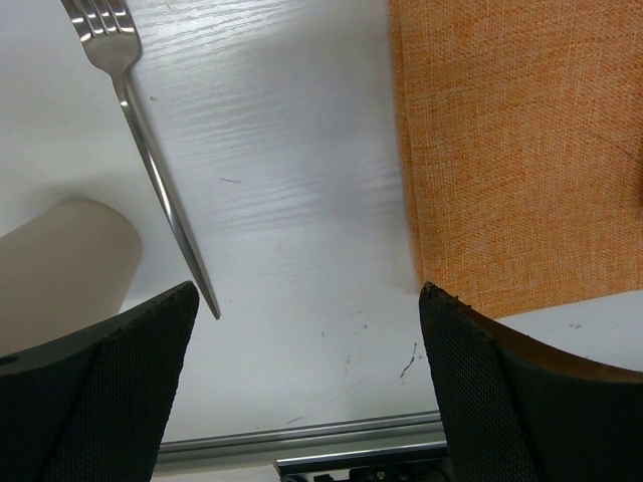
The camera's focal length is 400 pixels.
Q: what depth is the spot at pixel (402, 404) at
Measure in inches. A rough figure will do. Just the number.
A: 13
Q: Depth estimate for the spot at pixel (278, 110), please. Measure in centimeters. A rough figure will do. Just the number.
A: 20
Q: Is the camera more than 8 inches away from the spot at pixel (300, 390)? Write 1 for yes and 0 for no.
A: 1
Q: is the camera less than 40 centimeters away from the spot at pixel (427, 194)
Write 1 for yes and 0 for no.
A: 1
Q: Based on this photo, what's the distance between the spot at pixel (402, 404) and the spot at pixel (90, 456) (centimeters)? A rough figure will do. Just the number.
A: 30
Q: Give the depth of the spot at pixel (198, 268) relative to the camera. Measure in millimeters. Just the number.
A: 256
